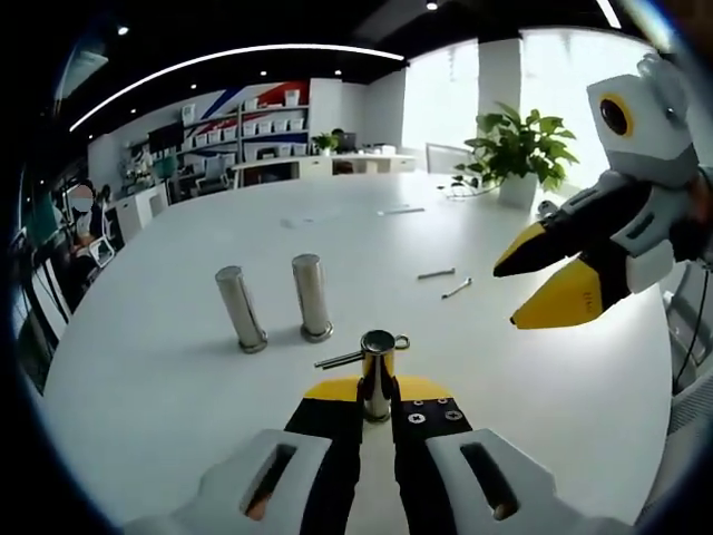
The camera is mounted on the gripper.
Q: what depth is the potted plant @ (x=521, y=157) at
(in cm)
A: 54.3 centimetres
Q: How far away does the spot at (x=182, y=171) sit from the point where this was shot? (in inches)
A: 128.4 inches
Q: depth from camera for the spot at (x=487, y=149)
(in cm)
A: 59.0 centimetres
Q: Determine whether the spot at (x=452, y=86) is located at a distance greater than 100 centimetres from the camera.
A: yes
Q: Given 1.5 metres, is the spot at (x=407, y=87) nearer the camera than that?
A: no
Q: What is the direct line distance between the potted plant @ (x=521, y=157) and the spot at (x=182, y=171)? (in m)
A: 5.338 metres
